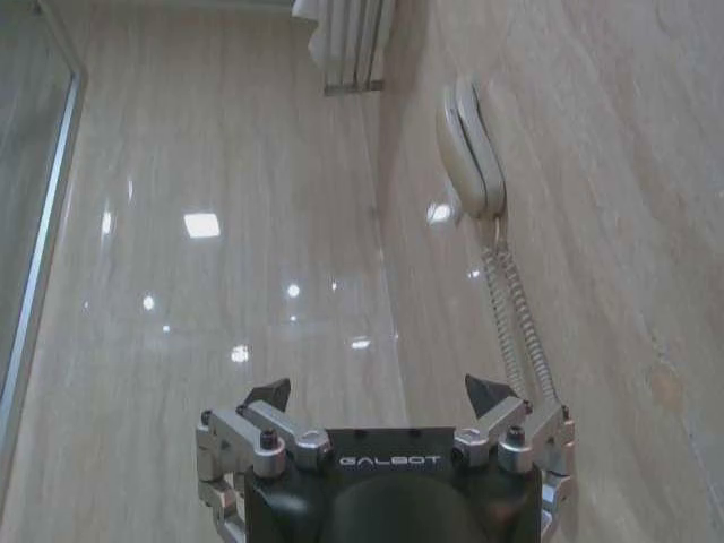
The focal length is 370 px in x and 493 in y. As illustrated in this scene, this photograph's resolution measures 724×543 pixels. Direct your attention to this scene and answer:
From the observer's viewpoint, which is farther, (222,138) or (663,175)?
(222,138)

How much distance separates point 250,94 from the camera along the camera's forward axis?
53.72 inches

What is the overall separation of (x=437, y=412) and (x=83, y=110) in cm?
137.1

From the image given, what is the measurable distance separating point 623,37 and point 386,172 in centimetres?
87.1

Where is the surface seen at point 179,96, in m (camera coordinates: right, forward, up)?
(-0.687, 1.308, 0.504)

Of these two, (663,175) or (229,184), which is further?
(229,184)

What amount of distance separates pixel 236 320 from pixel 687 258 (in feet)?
3.491

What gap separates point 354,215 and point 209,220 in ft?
1.583

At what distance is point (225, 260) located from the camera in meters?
1.153

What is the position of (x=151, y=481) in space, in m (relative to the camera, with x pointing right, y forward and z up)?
(-0.561, 0.927, -0.387)

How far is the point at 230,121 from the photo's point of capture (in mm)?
1313

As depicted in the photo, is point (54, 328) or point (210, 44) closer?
point (54, 328)

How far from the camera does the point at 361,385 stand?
111.2 cm

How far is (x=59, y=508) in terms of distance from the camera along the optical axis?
875mm

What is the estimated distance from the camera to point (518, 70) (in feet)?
1.663

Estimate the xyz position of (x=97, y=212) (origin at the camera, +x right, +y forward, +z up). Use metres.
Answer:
(-0.849, 1.124, 0.163)

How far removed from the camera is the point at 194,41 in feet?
4.588

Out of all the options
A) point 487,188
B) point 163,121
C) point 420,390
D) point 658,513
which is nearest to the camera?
point 658,513

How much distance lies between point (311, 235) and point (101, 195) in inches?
26.54

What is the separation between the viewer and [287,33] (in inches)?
59.04

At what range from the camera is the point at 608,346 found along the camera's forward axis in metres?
0.352

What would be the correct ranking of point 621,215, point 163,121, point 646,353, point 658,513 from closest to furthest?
point 658,513
point 646,353
point 621,215
point 163,121

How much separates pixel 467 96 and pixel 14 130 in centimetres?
134.1
